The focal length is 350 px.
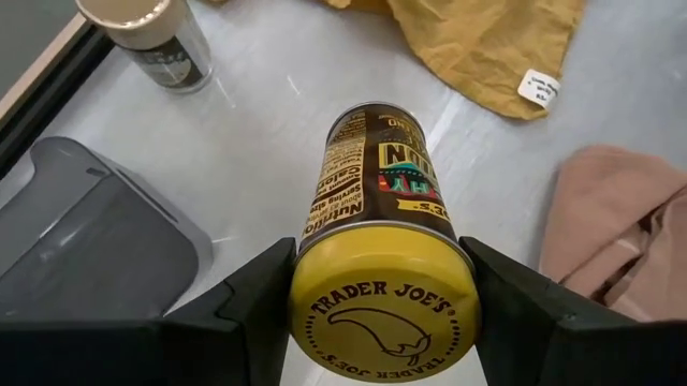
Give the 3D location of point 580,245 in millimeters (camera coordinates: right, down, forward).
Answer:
(220, 46, 323)

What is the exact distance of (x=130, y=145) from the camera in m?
0.312

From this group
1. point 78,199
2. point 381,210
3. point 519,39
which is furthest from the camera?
point 519,39

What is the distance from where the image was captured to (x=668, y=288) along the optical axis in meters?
0.327

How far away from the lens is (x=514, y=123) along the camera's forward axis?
0.356 metres

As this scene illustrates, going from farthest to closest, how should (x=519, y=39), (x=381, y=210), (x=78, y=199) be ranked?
(x=519, y=39)
(x=78, y=199)
(x=381, y=210)

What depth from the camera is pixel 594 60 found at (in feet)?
1.226

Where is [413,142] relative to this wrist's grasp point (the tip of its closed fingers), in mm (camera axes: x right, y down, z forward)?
(15, -39, 18)

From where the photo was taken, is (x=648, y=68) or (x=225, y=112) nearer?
(x=225, y=112)

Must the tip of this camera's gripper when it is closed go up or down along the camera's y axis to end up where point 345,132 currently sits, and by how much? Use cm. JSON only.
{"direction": "up", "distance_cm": 4.4}

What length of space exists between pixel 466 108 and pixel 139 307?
0.358 meters

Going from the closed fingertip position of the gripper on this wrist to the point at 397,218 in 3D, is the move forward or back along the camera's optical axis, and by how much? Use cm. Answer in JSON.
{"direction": "back", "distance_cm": 2.7}

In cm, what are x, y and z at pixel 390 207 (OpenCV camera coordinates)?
(1.1, 0.3, 8.5)

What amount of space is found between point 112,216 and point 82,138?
0.076m

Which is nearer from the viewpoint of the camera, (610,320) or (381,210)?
(610,320)

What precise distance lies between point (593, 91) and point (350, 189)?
15.62 inches

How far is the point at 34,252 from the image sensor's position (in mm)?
291

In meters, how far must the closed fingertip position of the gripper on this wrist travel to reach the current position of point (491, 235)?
0.271

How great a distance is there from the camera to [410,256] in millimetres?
74

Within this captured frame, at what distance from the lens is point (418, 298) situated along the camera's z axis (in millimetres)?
76

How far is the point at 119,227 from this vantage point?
29.9cm

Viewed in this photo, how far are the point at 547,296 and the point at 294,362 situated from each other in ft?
0.957

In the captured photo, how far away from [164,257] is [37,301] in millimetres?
107

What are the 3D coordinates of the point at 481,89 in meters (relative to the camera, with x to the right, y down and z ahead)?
(0.137, -0.108, 0.351)

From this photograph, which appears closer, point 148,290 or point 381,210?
point 381,210

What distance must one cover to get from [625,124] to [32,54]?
585 mm

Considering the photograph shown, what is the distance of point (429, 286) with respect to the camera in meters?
0.075
